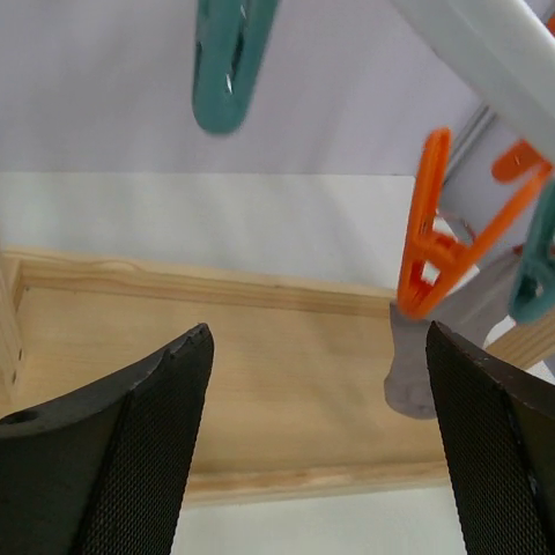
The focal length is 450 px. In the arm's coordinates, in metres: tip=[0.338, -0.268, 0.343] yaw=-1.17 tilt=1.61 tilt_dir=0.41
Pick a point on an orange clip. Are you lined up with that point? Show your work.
Orange clip: pixel (428, 245)
Where the gripper would land, going straight down: (176, 545)
Offset right in the image ≈ 0.035 m
Offset up in the image ≈ 0.034 m
Image right, in the arm's axes = (cos(yaw), sin(yaw)) = (cos(-1.17), sin(-1.17)) = (0.390, -0.921)
Image up, in the arm's axes = (-sin(yaw), cos(yaw)) = (0.921, 0.390)
Move = offset right × image right + offset up × image up = 0.035 × (0.390, -0.921) + 0.034 × (0.921, 0.390) = (0.045, -0.019) m
Goal = tip + move = (0.338, -0.268) + (0.045, -0.019) = (0.383, -0.287) m
Length of the move = √(0.045² + (-0.019)²) = 0.049 m
Lined up (within 0.02 m)? 0.049 ≥ 0.02, so no
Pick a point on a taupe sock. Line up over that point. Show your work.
Taupe sock: pixel (476, 306)
Where the gripper would land, going straight down: (176, 545)
Offset right in the image ≈ 0.175 m
Offset up in the image ≈ 0.136 m
Image right, in the arm's axes = (cos(yaw), sin(yaw)) = (cos(-1.17), sin(-1.17)) = (0.390, -0.921)
Image up, in the arm's axes = (-sin(yaw), cos(yaw)) = (0.921, 0.390)
Move = offset right × image right + offset up × image up = 0.175 × (0.390, -0.921) + 0.136 × (0.921, 0.390) = (0.194, -0.108) m
Goal = tip + move = (0.338, -0.268) + (0.194, -0.108) = (0.532, -0.376) m
Length of the move = √(0.194² + (-0.108)²) = 0.222 m
Lined up already (within 0.02 m)? 0.222 ≥ 0.02, so no
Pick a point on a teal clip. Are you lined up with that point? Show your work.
Teal clip: pixel (232, 28)
Where the gripper would land, going straight down: (176, 545)
Offset right in the image ≈ -0.049 m (measured in the arm's xy plane; from this camera angle, the point appears right of the landing spot)
Offset up in the image ≈ 0.035 m
Image right, in the arm's axes = (cos(yaw), sin(yaw)) = (cos(-1.17), sin(-1.17)) = (0.390, -0.921)
Image up, in the arm's axes = (-sin(yaw), cos(yaw)) = (0.921, 0.390)
Move = offset right × image right + offset up × image up = -0.049 × (0.390, -0.921) + 0.035 × (0.921, 0.390) = (0.013, 0.059) m
Goal = tip + move = (0.338, -0.268) + (0.013, 0.059) = (0.351, -0.209) m
Length of the move = √(0.013² + 0.059²) = 0.060 m
Lined up (within 0.02 m)? 0.060 ≥ 0.02, so no
